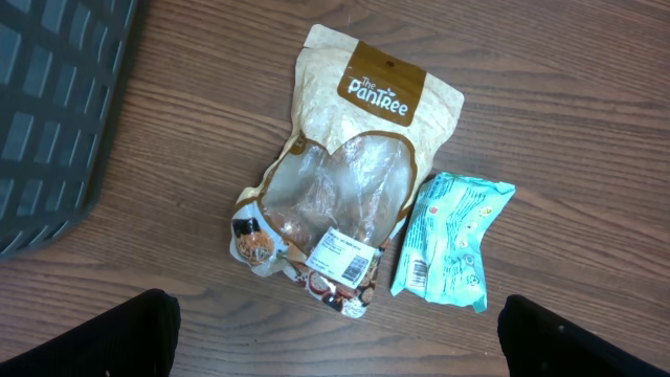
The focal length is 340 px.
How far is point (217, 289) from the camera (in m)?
0.301
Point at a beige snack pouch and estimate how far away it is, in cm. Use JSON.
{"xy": [317, 221], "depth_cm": 27.4}
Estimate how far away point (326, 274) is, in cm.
28.1
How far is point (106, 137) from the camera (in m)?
0.269
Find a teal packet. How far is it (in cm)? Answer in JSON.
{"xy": [462, 202], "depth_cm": 28.5}
